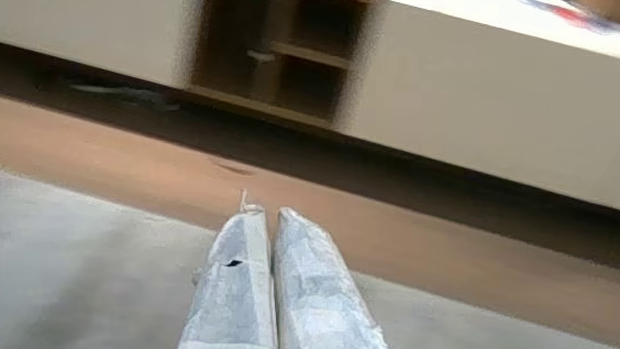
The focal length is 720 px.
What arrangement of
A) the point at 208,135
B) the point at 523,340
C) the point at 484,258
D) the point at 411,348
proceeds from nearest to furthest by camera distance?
the point at 411,348 → the point at 523,340 → the point at 484,258 → the point at 208,135

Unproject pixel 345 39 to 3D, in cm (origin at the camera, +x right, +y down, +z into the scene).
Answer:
(6.6, -28.1, 159.1)

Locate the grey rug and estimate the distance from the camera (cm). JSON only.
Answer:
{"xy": [68, 348], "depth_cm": 99.2}

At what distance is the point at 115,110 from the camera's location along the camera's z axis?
1726 mm

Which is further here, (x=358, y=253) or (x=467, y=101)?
(x=467, y=101)

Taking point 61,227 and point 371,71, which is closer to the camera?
point 61,227

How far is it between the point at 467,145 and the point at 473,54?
200 mm

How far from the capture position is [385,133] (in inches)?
64.09

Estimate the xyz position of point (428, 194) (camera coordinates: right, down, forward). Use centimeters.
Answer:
(26.5, 5.2, 172.7)

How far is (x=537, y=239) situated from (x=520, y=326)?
1.197ft

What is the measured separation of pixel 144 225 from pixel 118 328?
29.9cm

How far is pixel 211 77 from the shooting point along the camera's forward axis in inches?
64.91

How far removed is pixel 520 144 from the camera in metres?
1.603

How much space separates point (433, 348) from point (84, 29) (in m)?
1.032

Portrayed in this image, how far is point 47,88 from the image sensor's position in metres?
1.733

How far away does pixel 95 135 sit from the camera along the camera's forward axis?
62.80 inches

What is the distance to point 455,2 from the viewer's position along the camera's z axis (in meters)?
1.568

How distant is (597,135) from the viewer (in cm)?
157.8
